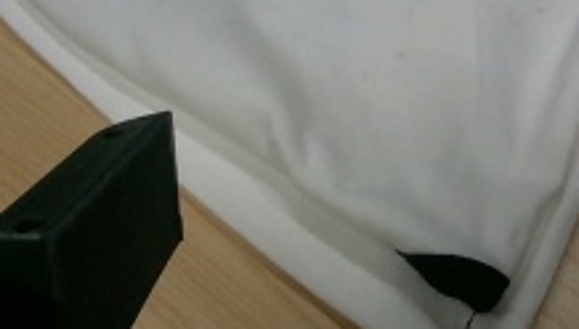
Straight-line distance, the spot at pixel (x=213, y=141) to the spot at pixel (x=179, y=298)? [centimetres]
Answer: 5 centimetres
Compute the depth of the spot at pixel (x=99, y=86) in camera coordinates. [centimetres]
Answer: 21 centimetres
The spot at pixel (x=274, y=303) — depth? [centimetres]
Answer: 15 centimetres
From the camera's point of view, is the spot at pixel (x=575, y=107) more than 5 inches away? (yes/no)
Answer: yes
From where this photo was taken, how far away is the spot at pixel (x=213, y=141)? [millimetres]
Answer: 183 millimetres
